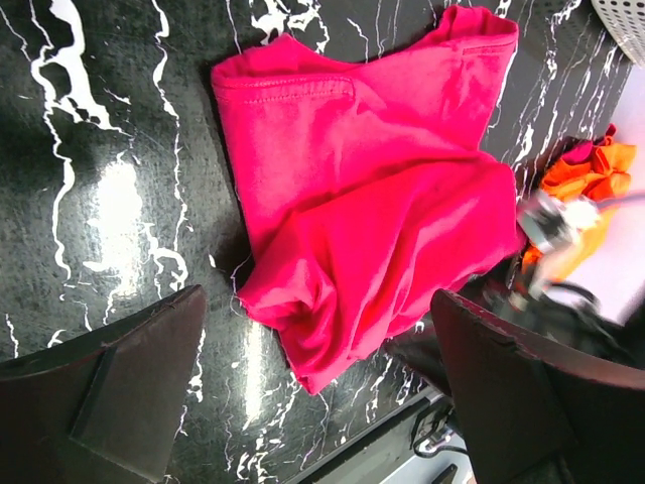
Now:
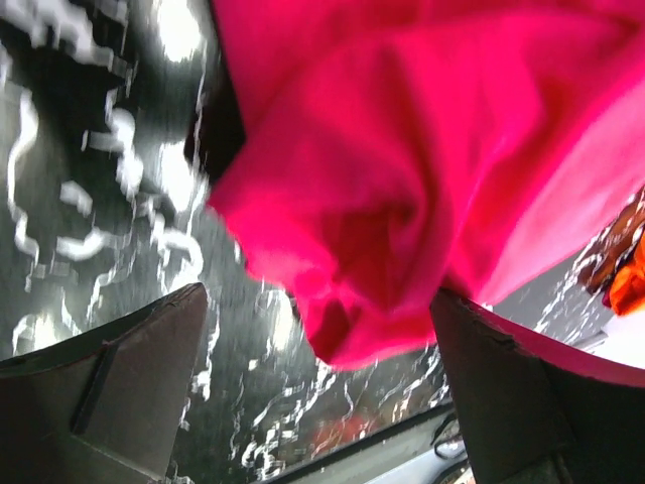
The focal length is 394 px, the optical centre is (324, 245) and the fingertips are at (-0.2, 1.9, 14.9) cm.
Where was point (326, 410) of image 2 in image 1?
[305, 413]
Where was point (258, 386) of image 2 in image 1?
[242, 389]
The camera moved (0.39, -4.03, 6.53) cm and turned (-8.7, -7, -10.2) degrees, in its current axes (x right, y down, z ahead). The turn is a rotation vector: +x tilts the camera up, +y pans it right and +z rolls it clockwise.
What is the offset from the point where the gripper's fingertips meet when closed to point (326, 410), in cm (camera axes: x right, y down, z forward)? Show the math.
Same point in image 1: (305, 413)
Lens distortion: small
Corrected for the turn = (305, 413) rotated by (8.7, 7, 10.2) degrees = (330, 345)
Shift in y = 345 − 410 = -65 px
Pixels from centre = 345 − 245 = 100 px
Depth = (focal length × move down − pixels from centre × move ahead) / shift = (394 × (-4.03) − 100 × 6.53) / (-65) = (-1587.82 − 653) / (-65) = -2240.82 / (-65) = 34.5 cm
Right of the camera = (x − centre x) × depth / focal length = (326 − 324) × 34.5 / 394 = 0.2 cm
Down from the camera = (y − centre y) × depth / focal length = (410 − 245) × 34.5 / 394 = 14.4 cm
From the fingertips = (right, down, depth) − fingertips = (0.2, 14.4, 34.5) − (-0.2, 1.9, 14.9) = (0.4, 12.5, 19.6) cm
Between the fingers? no
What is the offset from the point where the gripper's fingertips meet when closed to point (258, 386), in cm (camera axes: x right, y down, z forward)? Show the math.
Same point in image 1: (242, 389)
Lens distortion: small
Corrected for the turn = (242, 389) rotated by (8.7, 7, 10.2) degrees = (276, 311)
Shift in y = 311 − 386 = -75 px
Pixels from centre = 311 − 245 = 66 px
Depth = (focal length × move down − pixels from centre × move ahead) / shift = (394 × (-4.03) − 66 × 6.53) / (-75) = (-1587.82 − 430.98) / (-75) = -2018.8 / (-75) = 26.9 cm
Right of the camera = (x − centre x) × depth / focal length = (258 − 324) × 26.9 / 394 = -4.5 cm
Down from the camera = (y − centre y) × depth / focal length = (386 − 245) × 26.9 / 394 = 9.6 cm
From the fingertips = (right, down, depth) − fingertips = (-4.5, 9.6, 26.9) − (-0.2, 1.9, 14.9) = (-4.3, 7.7, 12.0) cm
Between the fingers? no
